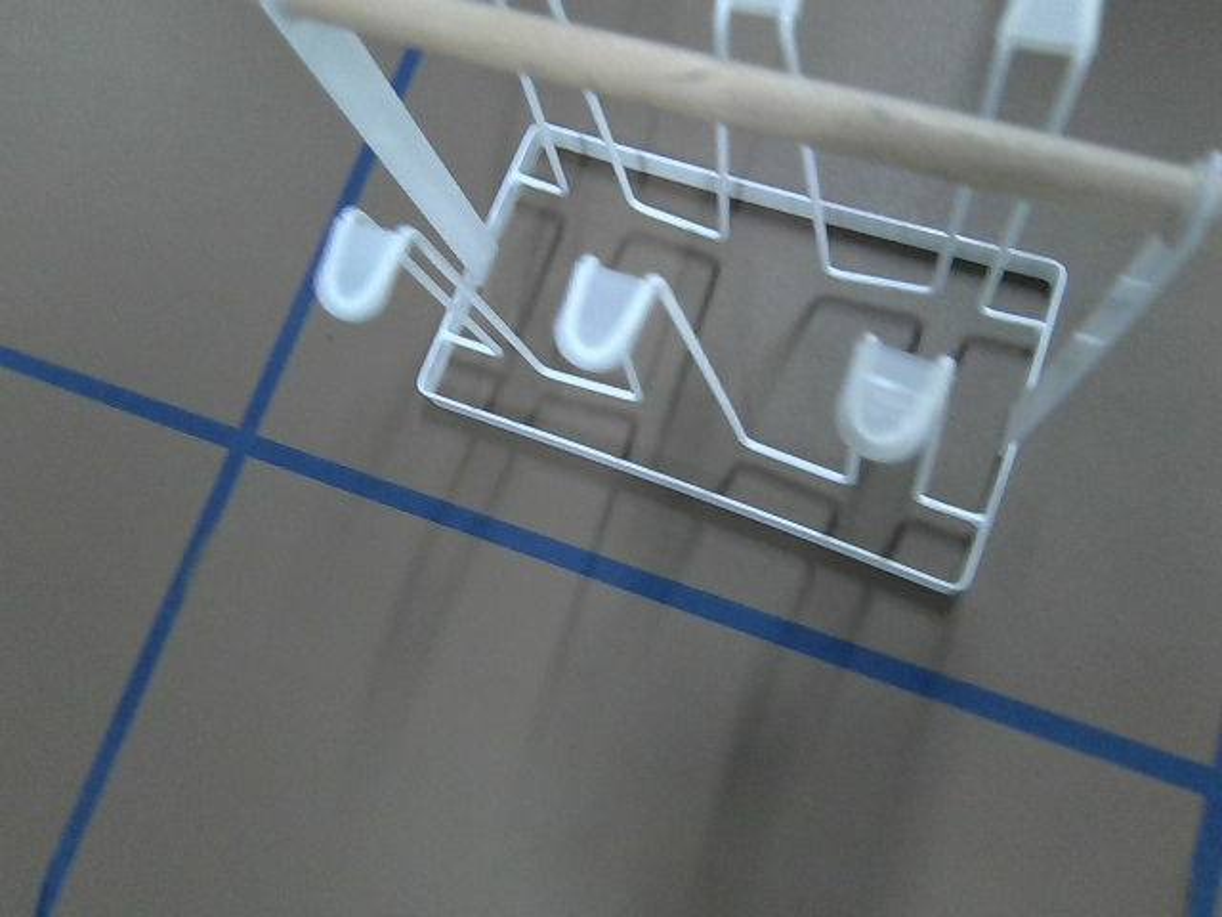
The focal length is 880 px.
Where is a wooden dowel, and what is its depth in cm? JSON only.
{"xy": [1148, 191], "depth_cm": 17.0}
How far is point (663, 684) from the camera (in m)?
0.335
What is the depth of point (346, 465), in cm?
38.1
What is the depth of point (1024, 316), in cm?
34.1
